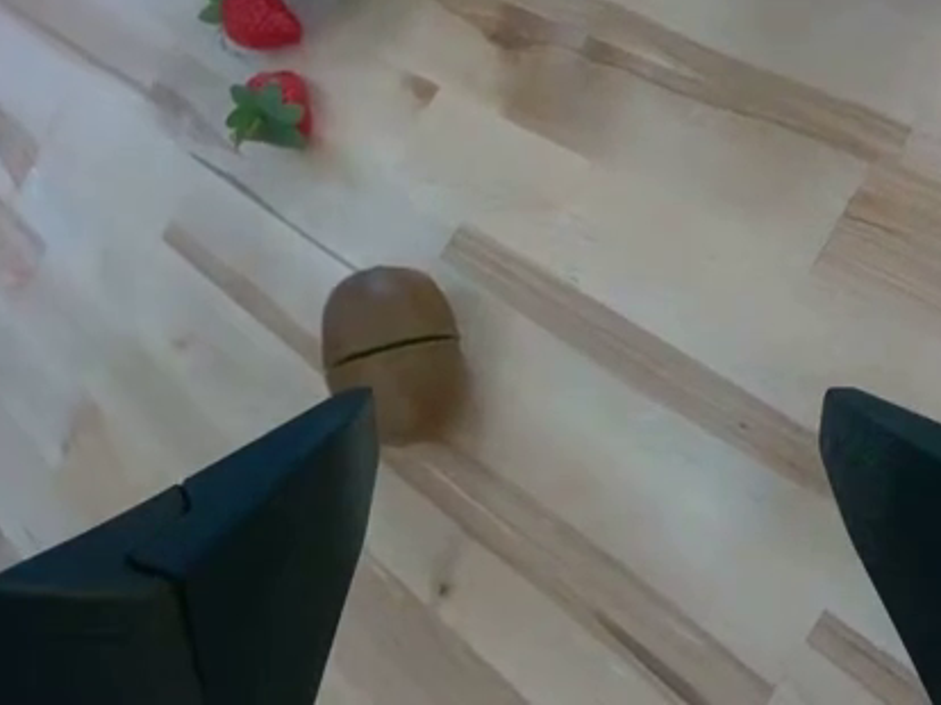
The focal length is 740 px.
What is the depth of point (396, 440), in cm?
25.9
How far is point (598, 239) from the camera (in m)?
0.27
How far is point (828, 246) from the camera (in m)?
0.24
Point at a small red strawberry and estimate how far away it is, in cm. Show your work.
Pixel: (269, 117)
Edges: (232, 109), (310, 109)
Apparent size = 310 - 232 = 78 px
Real size ≈ 3.2 cm
Depth = focal length · real size / apparent size = 740 · 3.2 / 78 = 30.4 cm
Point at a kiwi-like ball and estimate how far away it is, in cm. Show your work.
Pixel: (389, 328)
Edges: (376, 270), (408, 442)
Apparent size = √((408 - 376)² + (442 - 270)²) = 175 px
Real size ≈ 6.2 cm
Depth = focal length · real size / apparent size = 740 · 6.2 / 175 = 26.2 cm
